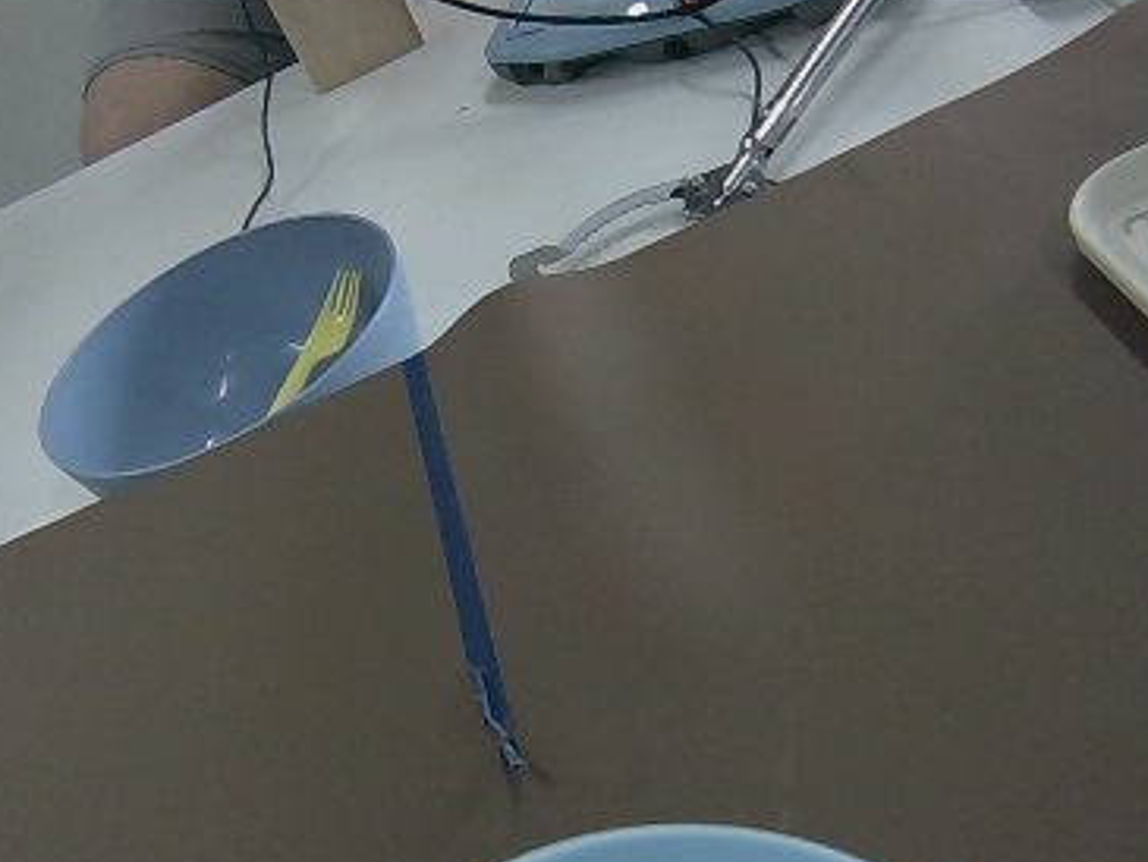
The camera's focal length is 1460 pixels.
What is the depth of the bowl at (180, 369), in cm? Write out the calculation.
Real size: about 19.3 cm
Opposite edges: (59, 464), (371, 224)
Apparent size = sqrt((371 - 59)^2 + (464 - 224)^2) = 394 px
Depth = focal length * real size / apparent size = 1460 * 19.3 / 394 = 71.5 cm
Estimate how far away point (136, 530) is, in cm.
60.4
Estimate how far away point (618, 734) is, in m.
0.431
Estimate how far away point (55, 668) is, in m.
0.560
